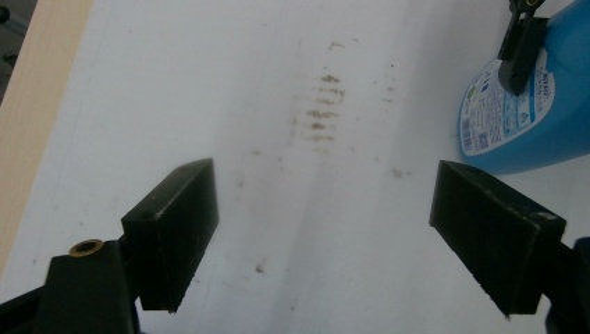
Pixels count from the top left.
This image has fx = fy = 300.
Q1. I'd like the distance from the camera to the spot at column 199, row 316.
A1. Approximately 26.2 cm

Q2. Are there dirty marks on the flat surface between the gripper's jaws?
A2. Yes, there are marks on the surface.

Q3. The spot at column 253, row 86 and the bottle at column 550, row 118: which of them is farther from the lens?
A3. The spot at column 253, row 86

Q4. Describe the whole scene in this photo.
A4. A camera looks down past two dark gripper jaws at a pale surface with a wood-toned edge on the left. The surface is marked with brownish smudges and small specks. A plastic container with a printed label is partly visible on the right.

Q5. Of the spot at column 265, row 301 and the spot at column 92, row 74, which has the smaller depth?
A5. The spot at column 265, row 301

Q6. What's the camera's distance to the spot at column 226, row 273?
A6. Approximately 26.4 cm

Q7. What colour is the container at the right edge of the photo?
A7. Bright blue

